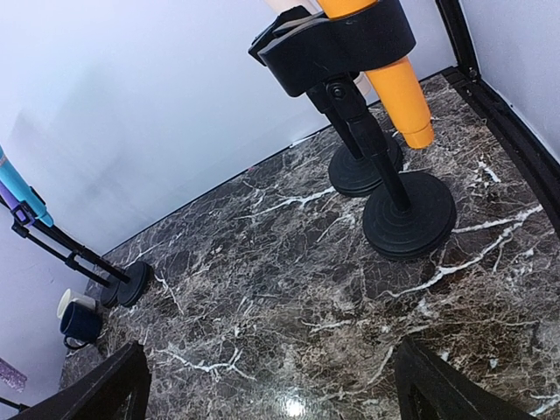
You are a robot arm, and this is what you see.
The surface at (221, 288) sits 44 cm from the camera.
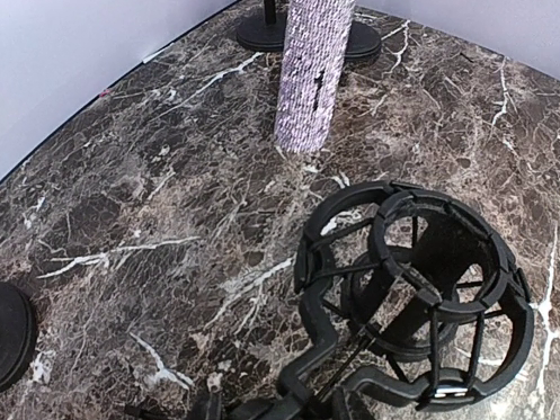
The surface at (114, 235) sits 35 cm from the camera.
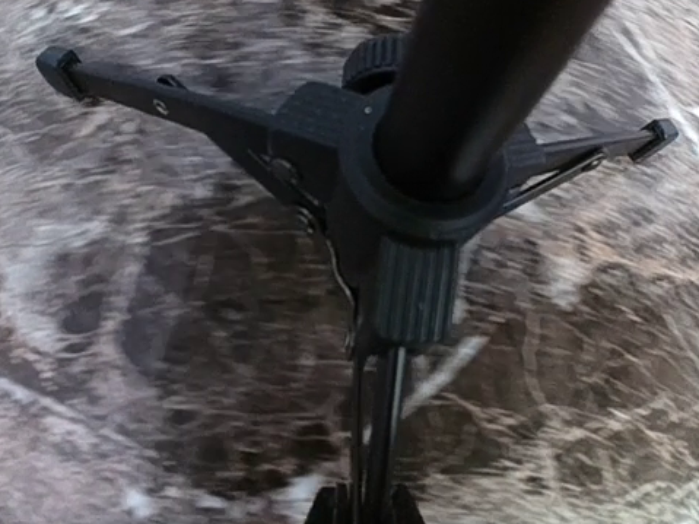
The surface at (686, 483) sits 13 cm from the camera.
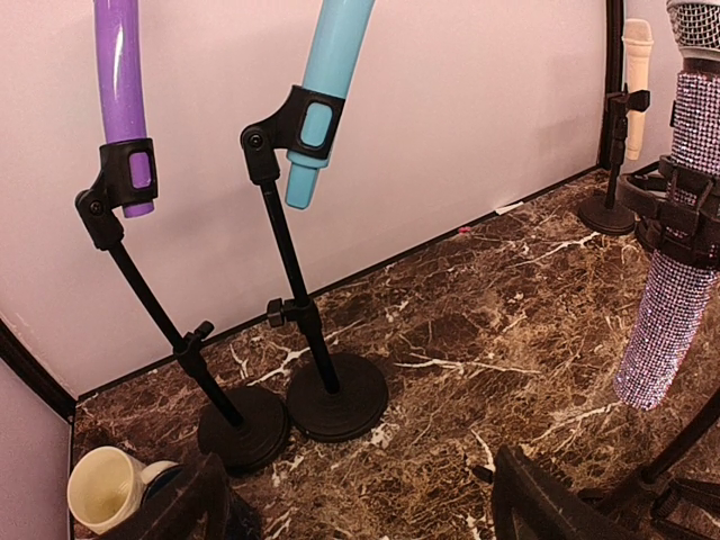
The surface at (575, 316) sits 44 cm from the camera.
